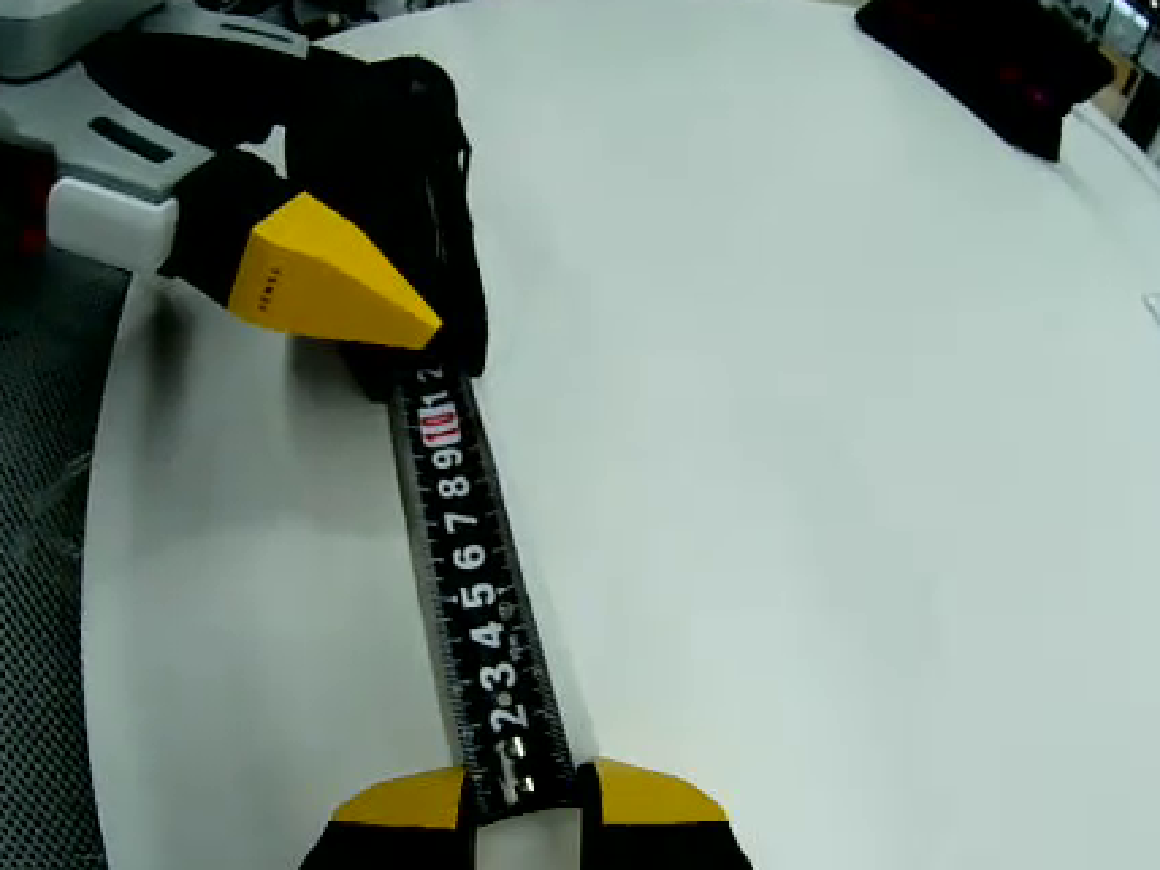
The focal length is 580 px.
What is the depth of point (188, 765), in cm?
12.5
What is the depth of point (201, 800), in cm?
12.1
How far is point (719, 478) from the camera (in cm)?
15.0
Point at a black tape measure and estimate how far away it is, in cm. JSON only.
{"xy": [497, 684], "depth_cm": 11.2}
